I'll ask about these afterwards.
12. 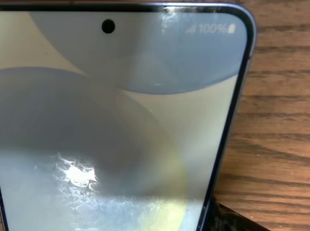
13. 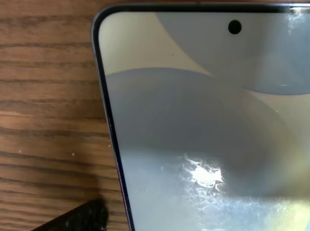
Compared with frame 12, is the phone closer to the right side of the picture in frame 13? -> Yes
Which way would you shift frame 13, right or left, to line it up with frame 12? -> Left
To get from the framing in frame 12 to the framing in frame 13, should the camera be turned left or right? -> Left
